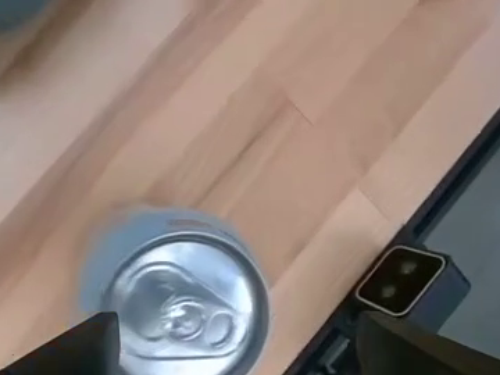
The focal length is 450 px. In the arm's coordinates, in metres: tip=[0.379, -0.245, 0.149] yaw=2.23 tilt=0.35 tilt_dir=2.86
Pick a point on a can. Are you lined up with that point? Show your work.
Can: pixel (171, 272)
Spot straight below the gripper: (204, 305)
Gap right in the picture ≈ -0.009 m
Gap up in the picture ≈ 0.010 m
Picture right, in the arm's axes = (cos(yaw), sin(yaw)) = (cos(2.23), sin(2.23)) = (-0.612, 0.790)
Picture up, in the arm's axes = (-sin(yaw), cos(yaw)) = (-0.790, -0.612)
Move = gap right × picture right + gap up × picture up = -0.009 × (-0.612, 0.790) + 0.010 × (-0.790, -0.612) = (-0.002, -0.013) m
Goal = tip + move = (0.379, -0.245) + (-0.002, -0.013) = (0.377, -0.258) m
Distance to move = √((-0.002)² + (-0.013)²) = 0.013 m
Lined up (within 0.02 m)? 0.013 < 0.02, so yes
